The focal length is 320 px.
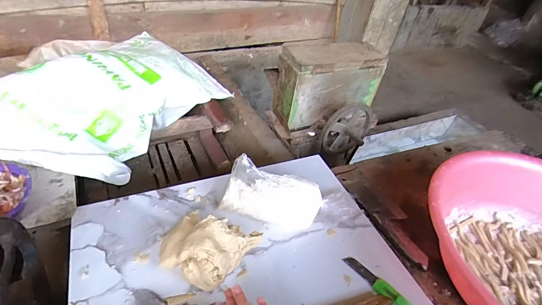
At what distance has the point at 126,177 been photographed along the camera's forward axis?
0.857m

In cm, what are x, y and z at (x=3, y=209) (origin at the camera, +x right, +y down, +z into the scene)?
(-59.1, 12.6, 70.2)

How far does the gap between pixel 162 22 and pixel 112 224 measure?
3.792 feet

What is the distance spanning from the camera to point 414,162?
758 millimetres

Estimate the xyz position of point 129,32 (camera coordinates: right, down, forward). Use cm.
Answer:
(-61.1, -51.9, 136.8)

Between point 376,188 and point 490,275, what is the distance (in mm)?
235

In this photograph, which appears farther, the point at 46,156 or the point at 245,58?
the point at 245,58

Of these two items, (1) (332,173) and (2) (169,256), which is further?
(1) (332,173)

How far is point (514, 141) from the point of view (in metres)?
0.885

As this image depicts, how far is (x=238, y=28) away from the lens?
1621mm

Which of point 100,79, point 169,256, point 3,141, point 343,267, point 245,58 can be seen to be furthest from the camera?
point 245,58

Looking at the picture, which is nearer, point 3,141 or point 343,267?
point 343,267

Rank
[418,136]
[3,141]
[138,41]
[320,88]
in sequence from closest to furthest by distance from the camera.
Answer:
[3,141], [320,88], [138,41], [418,136]

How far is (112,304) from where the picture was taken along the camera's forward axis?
1.446 feet

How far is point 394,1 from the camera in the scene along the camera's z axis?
168.6 cm

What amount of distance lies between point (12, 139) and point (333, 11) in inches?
64.71

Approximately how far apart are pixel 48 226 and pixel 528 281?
985mm

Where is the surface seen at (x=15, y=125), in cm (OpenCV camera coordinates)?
(-66.0, -6.9, 82.0)

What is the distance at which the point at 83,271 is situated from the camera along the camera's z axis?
1.533 ft

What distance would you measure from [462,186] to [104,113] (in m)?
0.932

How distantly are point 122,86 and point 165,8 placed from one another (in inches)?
26.25

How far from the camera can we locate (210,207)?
1.904 ft

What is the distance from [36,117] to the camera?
846mm
